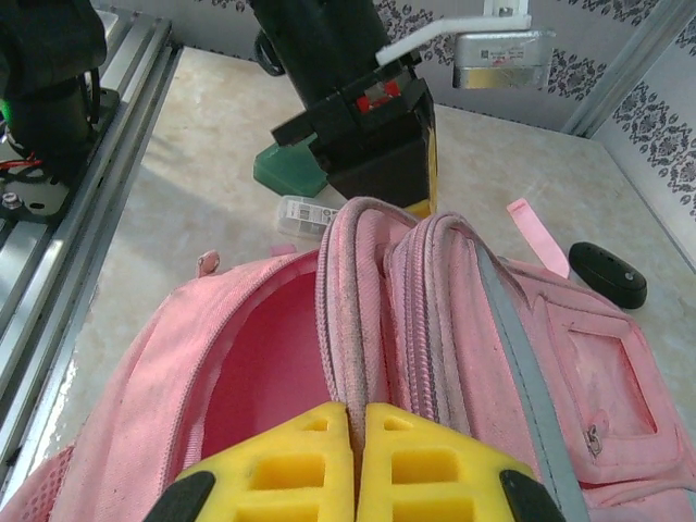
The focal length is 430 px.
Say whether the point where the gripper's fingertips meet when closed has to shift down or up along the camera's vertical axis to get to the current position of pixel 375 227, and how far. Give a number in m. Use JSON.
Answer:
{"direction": "up", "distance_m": 0.047}

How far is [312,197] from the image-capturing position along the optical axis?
17.94 inches

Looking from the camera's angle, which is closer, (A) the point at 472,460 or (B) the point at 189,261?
(A) the point at 472,460

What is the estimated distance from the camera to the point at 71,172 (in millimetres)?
384

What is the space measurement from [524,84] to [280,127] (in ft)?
0.380

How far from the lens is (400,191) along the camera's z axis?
232mm

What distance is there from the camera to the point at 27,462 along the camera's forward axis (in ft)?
0.824

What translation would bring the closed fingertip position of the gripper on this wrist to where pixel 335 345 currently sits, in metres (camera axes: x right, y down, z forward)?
(-0.004, -0.016, 0.009)

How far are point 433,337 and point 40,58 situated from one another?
14.01 inches

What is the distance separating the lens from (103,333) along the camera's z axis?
311mm

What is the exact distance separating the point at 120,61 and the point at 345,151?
17.60 inches

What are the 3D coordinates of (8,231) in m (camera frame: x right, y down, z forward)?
(-0.276, -0.028, 0.343)

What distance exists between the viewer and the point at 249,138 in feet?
1.631

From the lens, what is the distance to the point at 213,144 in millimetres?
474

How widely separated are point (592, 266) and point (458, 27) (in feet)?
1.286

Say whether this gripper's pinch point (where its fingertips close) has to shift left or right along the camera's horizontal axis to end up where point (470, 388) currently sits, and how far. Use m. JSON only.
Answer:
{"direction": "right", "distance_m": 0.034}

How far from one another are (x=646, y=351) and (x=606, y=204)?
375mm

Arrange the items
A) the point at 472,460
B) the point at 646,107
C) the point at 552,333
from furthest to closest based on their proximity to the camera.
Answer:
1. the point at 646,107
2. the point at 552,333
3. the point at 472,460

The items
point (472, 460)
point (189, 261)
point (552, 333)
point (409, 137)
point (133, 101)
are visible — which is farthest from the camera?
point (133, 101)

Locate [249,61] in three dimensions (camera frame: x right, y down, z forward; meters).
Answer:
(-0.140, -0.290, 0.604)

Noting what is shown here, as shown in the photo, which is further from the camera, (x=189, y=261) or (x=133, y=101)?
(x=133, y=101)

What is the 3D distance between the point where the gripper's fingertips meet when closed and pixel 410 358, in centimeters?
2.9

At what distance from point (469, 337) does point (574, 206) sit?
55.6cm

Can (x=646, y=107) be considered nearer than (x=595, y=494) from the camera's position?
No

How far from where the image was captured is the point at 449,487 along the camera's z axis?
60 millimetres

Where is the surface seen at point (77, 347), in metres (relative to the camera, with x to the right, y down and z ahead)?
(-0.191, 0.058, 0.299)

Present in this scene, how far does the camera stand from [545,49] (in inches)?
7.32
